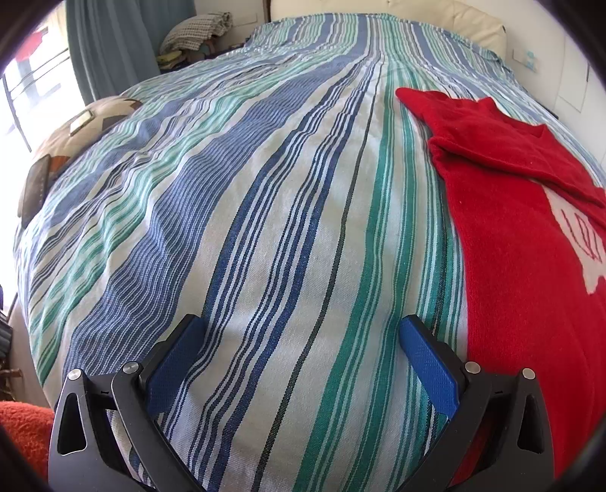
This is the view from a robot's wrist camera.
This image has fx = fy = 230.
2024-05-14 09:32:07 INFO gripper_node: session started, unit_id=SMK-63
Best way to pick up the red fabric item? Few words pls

Pinch a raised fold, lift slowly

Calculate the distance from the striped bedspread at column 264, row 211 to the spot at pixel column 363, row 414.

approx. 11.0cm

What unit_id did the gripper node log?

The logged unit_id is SMK-63.

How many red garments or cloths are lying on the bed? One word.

One

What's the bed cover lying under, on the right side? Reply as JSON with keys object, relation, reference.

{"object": "bed cover", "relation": "under", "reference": "red fabric item"}

